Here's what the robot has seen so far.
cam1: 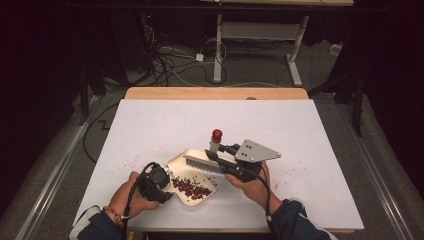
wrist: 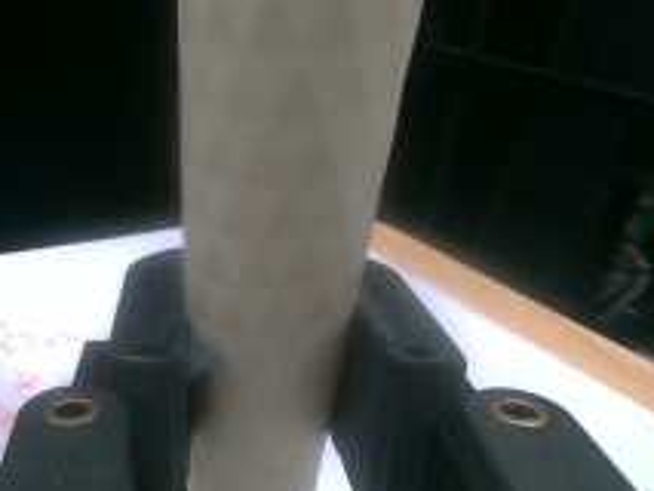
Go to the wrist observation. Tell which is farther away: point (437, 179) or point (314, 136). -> Point (437, 179).
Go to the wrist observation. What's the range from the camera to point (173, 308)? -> Approx. 8.6 centimeters.
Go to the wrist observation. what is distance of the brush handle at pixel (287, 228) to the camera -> Approx. 7.5 centimeters.
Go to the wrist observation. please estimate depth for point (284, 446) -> Approx. 9.4 centimeters.
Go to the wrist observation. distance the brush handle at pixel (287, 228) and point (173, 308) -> Approx. 2.1 centimeters.
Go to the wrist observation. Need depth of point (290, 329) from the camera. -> Approx. 8.3 centimeters.
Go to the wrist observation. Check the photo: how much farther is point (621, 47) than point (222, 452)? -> Approx. 148.0 centimeters.
